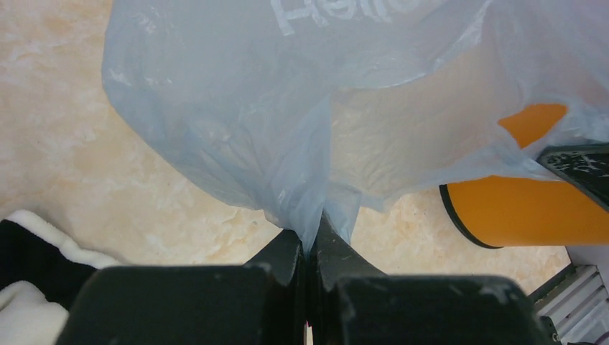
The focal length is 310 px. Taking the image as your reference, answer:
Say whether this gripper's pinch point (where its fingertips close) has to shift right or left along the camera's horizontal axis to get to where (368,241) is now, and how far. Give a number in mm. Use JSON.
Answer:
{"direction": "right", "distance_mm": 87}

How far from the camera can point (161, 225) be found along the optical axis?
1.175ft

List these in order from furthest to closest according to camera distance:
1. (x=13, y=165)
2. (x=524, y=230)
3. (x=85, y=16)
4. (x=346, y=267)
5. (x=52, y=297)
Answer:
(x=524, y=230) > (x=85, y=16) > (x=13, y=165) > (x=52, y=297) > (x=346, y=267)

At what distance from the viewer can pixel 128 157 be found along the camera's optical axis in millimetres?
359

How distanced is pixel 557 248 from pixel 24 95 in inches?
36.23

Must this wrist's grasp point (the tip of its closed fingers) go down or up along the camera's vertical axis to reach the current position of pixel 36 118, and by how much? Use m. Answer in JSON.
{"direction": "up", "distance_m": 0.077}

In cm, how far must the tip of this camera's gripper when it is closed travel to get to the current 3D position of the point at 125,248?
28.5

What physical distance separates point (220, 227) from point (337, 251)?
0.315m

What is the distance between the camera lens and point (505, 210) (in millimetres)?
462

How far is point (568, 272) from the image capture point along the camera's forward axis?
25.41 inches

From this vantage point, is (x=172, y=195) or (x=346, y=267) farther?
(x=172, y=195)

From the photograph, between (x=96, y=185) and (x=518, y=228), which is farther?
(x=518, y=228)

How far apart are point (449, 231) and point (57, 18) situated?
2.068 feet

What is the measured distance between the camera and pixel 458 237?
53.8cm

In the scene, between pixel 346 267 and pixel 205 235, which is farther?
pixel 205 235

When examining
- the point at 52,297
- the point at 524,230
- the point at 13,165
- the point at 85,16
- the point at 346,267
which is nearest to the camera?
the point at 346,267

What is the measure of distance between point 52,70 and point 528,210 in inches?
24.75

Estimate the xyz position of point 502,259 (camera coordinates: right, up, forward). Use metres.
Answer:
(0.357, -0.160, 0.569)

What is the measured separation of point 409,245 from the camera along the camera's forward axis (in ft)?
1.616

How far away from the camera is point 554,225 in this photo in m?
0.412

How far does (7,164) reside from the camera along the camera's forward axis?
314 millimetres

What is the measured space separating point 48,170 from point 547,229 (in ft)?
2.035

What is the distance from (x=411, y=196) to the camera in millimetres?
515

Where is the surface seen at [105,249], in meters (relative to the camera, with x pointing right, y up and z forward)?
(-0.220, -0.083, 0.331)

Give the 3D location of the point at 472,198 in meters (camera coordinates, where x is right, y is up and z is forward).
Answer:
(0.265, -0.043, 0.502)

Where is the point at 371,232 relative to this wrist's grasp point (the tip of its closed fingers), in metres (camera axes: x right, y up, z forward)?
(0.094, -0.071, 0.321)

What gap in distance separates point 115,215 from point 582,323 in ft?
2.760
